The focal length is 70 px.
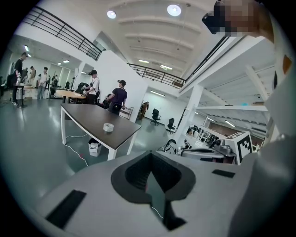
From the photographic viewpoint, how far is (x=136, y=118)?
342.2 cm

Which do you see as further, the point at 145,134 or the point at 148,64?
the point at 148,64

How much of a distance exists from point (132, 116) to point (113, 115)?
211.9cm

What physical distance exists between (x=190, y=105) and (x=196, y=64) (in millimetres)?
4738

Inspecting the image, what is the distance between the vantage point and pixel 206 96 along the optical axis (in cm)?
249.1

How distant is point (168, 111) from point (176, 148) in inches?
167.93

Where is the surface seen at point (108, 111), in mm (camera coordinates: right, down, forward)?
(-877, -128, 1378)

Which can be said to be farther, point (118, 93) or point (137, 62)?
point (137, 62)

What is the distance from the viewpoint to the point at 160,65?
21.522 ft

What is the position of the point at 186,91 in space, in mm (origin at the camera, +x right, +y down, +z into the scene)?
(1830, -1254, 3042)

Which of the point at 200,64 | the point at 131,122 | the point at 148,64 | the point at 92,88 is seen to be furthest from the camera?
the point at 148,64

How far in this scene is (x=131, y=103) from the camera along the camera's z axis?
333.4 centimetres

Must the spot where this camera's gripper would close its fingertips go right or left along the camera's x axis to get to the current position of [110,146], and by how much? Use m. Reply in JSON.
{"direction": "left", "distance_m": 0.333}

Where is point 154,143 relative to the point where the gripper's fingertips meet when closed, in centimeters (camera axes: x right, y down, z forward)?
(21.1, 102.2, 262.0)

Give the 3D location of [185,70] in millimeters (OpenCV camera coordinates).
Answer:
(3172, -4024, 4964)

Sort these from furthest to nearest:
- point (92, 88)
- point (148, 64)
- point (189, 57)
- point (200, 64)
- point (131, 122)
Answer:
point (148, 64), point (189, 57), point (200, 64), point (92, 88), point (131, 122)

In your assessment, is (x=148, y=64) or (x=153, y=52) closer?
(x=153, y=52)

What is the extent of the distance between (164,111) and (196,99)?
3880 millimetres

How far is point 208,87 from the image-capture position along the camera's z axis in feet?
6.924

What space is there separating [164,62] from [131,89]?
19.861 feet

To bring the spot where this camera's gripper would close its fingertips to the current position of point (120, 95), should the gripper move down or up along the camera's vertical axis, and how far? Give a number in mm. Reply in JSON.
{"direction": "up", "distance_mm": 735}

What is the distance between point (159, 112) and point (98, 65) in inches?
222.07

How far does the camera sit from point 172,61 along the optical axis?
226.06 inches

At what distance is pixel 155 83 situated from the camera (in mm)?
4539

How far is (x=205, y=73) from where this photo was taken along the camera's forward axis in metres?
1.447

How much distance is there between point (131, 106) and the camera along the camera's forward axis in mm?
3349

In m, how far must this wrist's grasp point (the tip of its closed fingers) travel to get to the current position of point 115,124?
0.959
